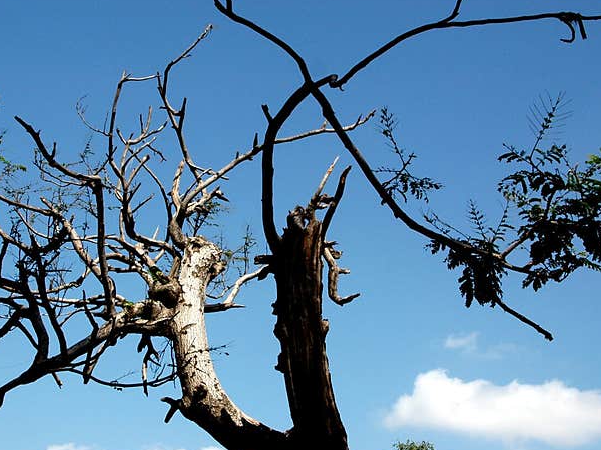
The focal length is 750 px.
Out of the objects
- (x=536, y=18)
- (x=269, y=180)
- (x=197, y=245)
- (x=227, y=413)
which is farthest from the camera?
(x=197, y=245)

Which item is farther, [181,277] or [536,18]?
[181,277]

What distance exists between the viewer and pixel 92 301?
6196mm

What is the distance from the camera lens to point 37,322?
507 centimetres

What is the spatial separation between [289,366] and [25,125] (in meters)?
1.94

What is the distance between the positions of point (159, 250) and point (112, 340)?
1722mm

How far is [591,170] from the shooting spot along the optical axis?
3.75 meters

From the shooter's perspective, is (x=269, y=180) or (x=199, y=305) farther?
(x=199, y=305)

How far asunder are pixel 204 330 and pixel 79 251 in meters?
1.21

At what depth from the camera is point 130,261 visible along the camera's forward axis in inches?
258

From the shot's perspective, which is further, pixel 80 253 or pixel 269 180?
pixel 80 253

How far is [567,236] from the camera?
148 inches

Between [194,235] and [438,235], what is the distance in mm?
3632

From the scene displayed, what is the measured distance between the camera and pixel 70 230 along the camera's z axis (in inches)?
226

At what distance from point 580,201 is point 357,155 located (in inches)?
48.3

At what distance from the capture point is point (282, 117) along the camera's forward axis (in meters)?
3.51

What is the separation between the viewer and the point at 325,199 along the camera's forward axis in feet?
15.5

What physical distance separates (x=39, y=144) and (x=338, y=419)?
2.23 m

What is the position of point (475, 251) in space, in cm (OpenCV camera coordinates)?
(89, 14, 383)

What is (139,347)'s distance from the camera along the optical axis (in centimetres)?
601

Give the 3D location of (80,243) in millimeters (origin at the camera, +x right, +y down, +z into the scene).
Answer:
(-1760, 149, 5906)

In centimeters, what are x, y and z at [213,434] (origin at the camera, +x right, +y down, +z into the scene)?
(-55, 133, 466)

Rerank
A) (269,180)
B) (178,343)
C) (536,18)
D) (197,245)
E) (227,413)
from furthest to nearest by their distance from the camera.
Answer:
(197,245) > (178,343) > (227,413) > (269,180) > (536,18)
